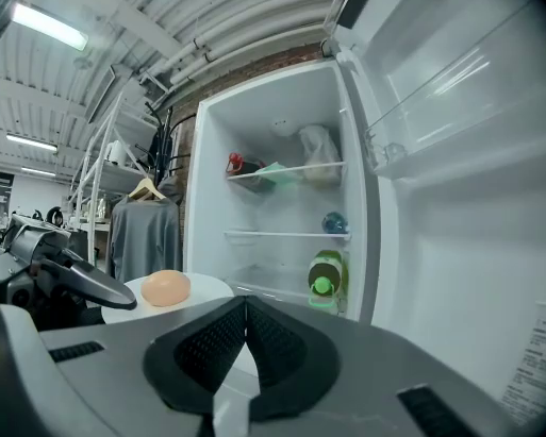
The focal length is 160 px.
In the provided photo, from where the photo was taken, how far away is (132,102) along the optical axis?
127.0cm

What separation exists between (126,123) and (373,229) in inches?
64.00

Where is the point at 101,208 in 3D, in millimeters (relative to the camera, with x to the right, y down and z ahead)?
(-1226, -82, 775)

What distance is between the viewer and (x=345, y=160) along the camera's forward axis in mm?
467

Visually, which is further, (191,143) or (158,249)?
(191,143)

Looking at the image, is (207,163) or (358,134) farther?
(207,163)

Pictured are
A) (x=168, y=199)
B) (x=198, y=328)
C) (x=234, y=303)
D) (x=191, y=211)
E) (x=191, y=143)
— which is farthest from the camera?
(x=191, y=143)

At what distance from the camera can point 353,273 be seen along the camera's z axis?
0.37m

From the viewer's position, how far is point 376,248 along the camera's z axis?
0.657 feet

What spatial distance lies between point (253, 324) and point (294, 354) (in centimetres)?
3.8

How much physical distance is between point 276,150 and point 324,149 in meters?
0.26

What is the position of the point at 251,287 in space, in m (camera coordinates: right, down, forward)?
(-0.063, 0.217, 0.475)

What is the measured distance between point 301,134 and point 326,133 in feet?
0.30

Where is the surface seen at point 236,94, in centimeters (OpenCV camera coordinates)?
(-9.7, -38.2, 41.4)

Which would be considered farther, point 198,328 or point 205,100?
point 205,100

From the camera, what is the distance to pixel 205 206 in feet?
1.53

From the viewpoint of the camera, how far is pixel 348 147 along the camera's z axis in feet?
1.29

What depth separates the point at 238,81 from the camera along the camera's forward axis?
114.7 cm

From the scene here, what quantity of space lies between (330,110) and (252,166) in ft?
1.07

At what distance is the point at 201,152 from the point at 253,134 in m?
0.26

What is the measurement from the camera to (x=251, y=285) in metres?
0.48

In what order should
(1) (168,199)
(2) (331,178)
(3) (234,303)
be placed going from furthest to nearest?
(1) (168,199) → (2) (331,178) → (3) (234,303)

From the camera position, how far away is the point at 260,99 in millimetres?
438
